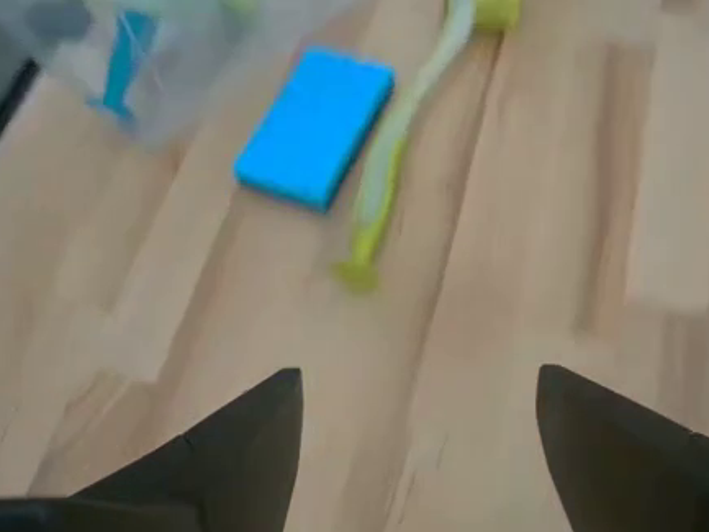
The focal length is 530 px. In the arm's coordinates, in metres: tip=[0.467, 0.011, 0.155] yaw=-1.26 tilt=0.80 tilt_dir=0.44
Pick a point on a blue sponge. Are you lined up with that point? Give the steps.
Blue sponge: pixel (297, 157)
Where the gripper would land, going straight down: (439, 476)
Offset right in the image ≈ -0.074 m
Offset up in the image ≈ 0.180 m
Image right, in the arm's axes = (cos(yaw), sin(yaw)) = (cos(-1.26), sin(-1.26)) = (0.306, -0.952)
Image up, in the arm's axes = (-sin(yaw), cos(yaw)) = (0.952, 0.306)
Move = offset right * image right + offset up * image up = -0.074 * (0.306, -0.952) + 0.180 * (0.952, 0.306) = (0.149, 0.126) m
Goal = tip + move = (0.467, 0.011) + (0.149, 0.126) = (0.616, 0.137) m
Distance to move = sqrt(0.149^2 + 0.126^2) = 0.195 m
Lined up (within 0.02 m)? 0.195 >= 0.02, so no
